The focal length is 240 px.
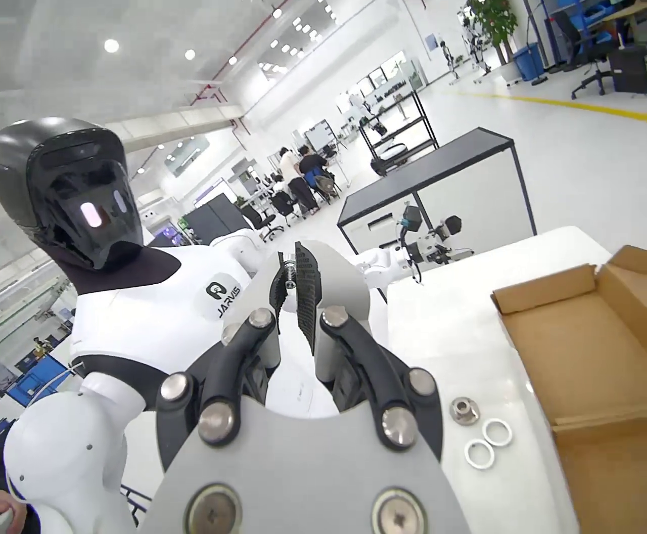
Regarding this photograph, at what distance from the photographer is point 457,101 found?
16.281 ft

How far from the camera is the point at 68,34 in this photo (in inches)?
105.28

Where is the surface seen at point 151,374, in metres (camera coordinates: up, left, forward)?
(-0.164, 0.225, 0.342)

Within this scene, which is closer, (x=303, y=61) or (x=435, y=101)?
(x=435, y=101)

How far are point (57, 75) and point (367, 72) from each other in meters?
5.852

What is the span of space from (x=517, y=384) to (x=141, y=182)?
766.3 centimetres

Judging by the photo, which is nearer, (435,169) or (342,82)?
(435,169)

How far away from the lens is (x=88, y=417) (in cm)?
29.1

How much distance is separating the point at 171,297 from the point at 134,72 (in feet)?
18.586

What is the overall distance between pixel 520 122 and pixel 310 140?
4193 mm

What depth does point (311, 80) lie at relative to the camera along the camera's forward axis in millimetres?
5940

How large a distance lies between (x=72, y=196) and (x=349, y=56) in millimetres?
7169

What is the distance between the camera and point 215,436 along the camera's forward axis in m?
0.053

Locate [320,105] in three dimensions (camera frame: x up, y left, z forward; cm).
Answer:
(392.4, -25.8, 614.0)

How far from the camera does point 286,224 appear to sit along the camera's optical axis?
18.555 ft

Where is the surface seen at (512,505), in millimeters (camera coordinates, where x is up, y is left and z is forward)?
(-386, -318, 330)

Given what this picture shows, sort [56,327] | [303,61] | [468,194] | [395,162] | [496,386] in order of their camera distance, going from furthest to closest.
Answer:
[303,61] → [56,327] → [395,162] → [468,194] → [496,386]

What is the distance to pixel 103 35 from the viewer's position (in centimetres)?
305.0

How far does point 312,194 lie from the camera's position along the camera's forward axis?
4.889 meters

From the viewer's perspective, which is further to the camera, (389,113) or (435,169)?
(389,113)

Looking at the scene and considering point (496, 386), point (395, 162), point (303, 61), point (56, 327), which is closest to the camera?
point (496, 386)

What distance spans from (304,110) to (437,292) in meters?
6.795

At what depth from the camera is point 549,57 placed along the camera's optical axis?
3.460m
